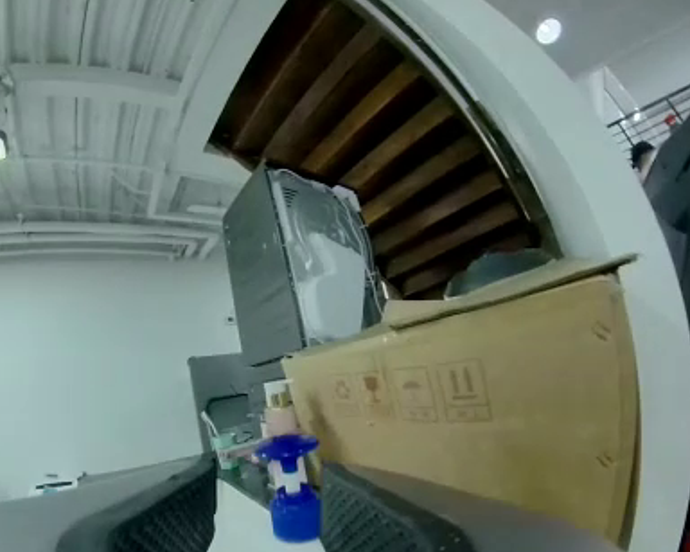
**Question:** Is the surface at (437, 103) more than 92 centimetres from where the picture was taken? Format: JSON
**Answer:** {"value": true}

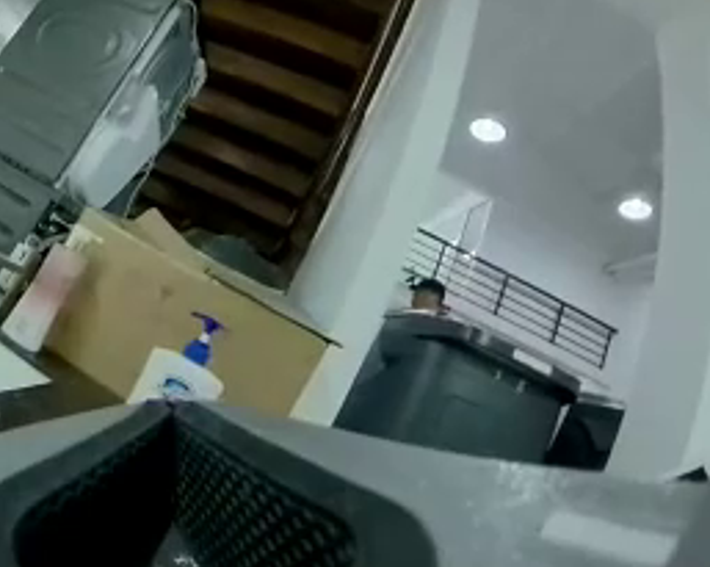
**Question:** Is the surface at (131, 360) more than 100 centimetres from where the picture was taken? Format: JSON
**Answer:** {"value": false}

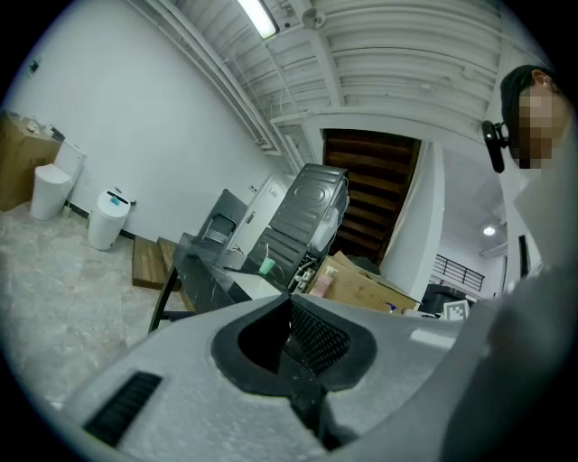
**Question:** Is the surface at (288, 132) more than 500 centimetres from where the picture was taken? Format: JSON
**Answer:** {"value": false}

